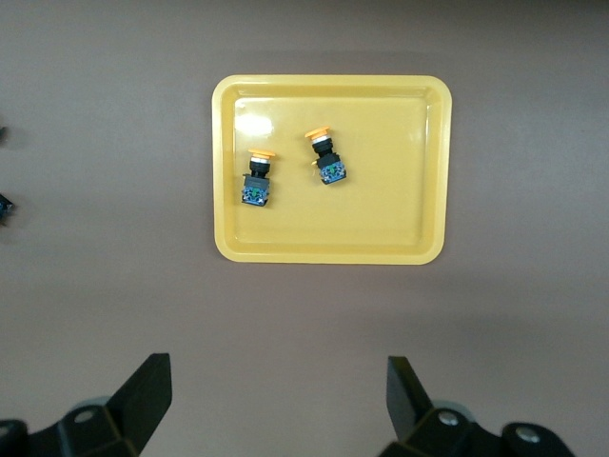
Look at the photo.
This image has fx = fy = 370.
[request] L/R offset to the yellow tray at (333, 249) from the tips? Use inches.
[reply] 2 inches right
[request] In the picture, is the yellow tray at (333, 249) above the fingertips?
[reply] yes
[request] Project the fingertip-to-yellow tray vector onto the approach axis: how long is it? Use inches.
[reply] 16 inches
